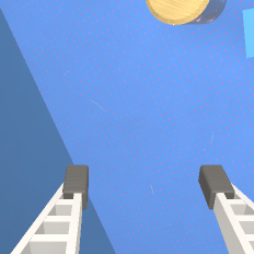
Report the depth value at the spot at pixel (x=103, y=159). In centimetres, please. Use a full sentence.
The spot at pixel (x=103, y=159) has a depth from the camera of 48.9 cm.
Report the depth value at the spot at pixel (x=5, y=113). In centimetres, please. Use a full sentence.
The spot at pixel (x=5, y=113) has a depth from the camera of 52.7 cm.
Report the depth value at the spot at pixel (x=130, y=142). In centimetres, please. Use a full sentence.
The spot at pixel (x=130, y=142) has a depth from the camera of 46.7 cm.
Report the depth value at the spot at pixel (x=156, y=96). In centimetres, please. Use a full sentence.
The spot at pixel (x=156, y=96) has a depth from the camera of 43.9 cm.
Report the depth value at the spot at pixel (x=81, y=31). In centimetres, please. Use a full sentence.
The spot at pixel (x=81, y=31) has a depth from the camera of 44.9 cm.
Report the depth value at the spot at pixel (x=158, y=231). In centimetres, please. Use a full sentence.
The spot at pixel (x=158, y=231) has a depth from the camera of 48.9 cm.
